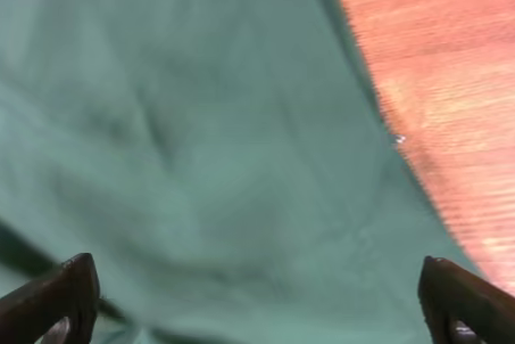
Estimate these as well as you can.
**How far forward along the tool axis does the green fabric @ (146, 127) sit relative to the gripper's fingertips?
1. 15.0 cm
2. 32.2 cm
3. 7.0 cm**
1.

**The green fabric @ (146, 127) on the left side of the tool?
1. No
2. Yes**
2.

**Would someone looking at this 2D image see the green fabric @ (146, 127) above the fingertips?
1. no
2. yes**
2.

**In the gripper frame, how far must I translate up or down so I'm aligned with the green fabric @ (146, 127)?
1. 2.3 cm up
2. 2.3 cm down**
2.

